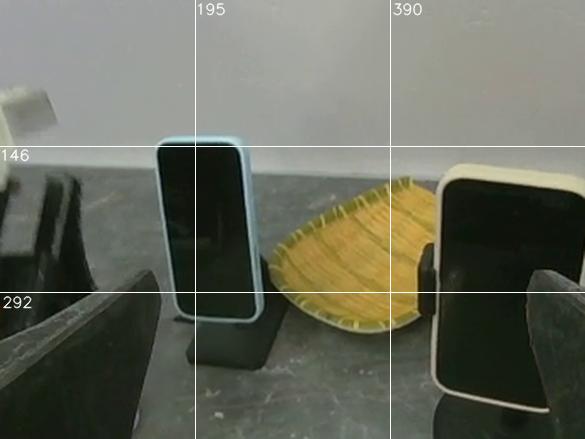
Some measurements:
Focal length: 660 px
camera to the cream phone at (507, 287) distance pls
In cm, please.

about 32.5 cm

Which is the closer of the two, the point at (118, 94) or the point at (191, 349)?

the point at (191, 349)

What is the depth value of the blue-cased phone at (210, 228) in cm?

about 51.4 cm

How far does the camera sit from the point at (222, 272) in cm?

about 52.7 cm

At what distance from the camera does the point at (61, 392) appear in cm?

about 10.6 cm

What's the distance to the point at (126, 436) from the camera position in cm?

about 13.6 cm

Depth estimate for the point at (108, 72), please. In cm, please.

about 83.9 cm

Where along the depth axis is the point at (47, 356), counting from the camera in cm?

about 10.2 cm

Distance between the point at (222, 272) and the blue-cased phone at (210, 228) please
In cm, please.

about 3.8 cm

